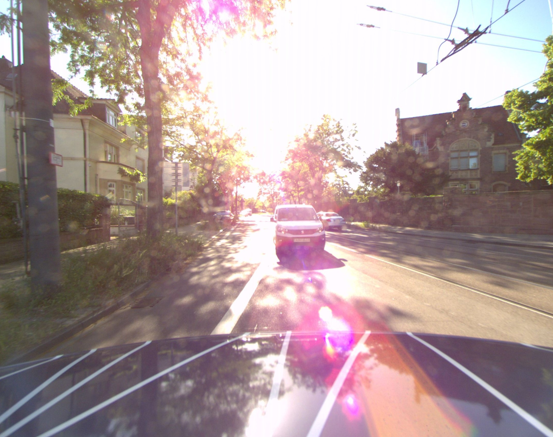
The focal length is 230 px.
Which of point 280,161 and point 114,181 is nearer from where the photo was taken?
point 114,181

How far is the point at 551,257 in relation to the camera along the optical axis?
24.8 ft

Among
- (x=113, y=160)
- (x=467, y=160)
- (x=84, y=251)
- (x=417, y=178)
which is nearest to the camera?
(x=84, y=251)

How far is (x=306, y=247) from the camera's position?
26.4 ft

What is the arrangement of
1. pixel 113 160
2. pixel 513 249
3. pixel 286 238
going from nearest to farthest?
pixel 286 238 → pixel 513 249 → pixel 113 160

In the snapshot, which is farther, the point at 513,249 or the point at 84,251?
the point at 513,249

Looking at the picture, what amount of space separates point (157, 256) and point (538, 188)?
83.4 metres

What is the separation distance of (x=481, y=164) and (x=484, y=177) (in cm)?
183

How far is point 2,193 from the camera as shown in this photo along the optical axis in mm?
6469

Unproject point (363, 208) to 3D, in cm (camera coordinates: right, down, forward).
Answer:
(966, -113, 2536)

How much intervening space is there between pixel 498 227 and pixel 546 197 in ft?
7.67

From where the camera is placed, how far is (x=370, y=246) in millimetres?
10296

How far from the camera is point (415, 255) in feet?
27.0

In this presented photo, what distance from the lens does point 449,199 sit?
13.8 metres

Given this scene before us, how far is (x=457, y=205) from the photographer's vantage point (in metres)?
13.4

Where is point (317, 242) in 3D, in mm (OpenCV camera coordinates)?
(1425, 821, 8019)

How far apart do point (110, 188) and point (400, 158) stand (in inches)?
1090

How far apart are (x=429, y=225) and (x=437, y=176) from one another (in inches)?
478

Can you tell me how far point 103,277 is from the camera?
5102 mm

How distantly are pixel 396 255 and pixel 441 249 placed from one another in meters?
2.73

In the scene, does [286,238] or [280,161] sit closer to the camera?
[286,238]

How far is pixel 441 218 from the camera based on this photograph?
47.8 feet

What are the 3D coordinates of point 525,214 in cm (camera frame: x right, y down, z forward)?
(1277, -20, 1126)
